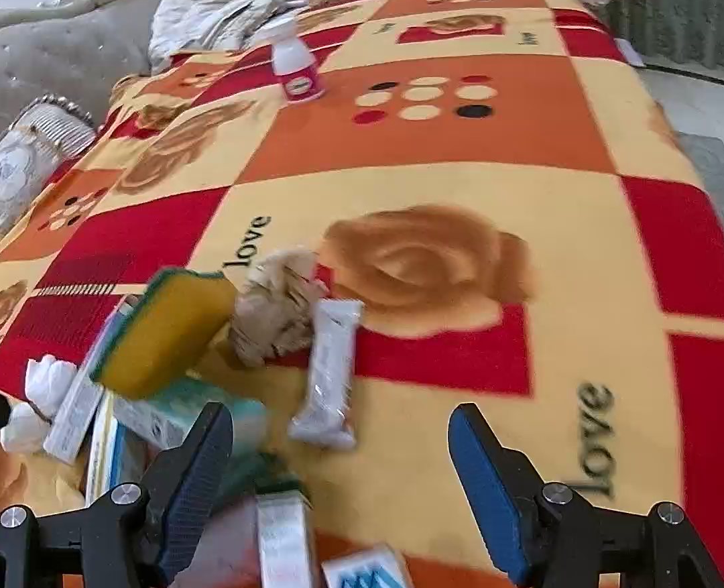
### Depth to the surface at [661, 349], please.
17.7 centimetres

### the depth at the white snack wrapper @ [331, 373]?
20.3 centimetres

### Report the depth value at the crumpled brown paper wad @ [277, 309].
21.2 centimetres

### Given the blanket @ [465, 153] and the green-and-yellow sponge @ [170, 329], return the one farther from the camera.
The blanket

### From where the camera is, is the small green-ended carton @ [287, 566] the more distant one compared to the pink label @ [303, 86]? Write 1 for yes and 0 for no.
0

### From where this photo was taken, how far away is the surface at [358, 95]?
43.4 centimetres

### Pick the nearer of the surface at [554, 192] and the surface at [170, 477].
The surface at [170, 477]

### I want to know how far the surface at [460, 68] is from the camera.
42.8 centimetres

